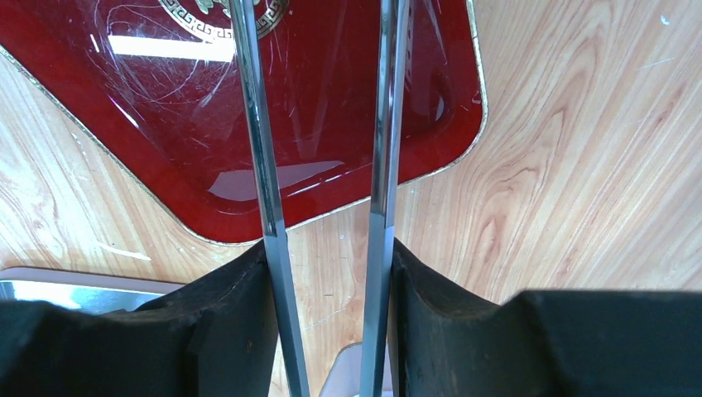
> Lateral shift needed to align the end effector with the glossy red tray at pixel column 127, row 58, in mm? Answer in JSON. Count right as positive.
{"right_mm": -88}
> Tool tip moves 100 mm along its heading. Still short of the glossy red tray at pixel column 127, row 58 afterwards? Answer in JSON.
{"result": false}
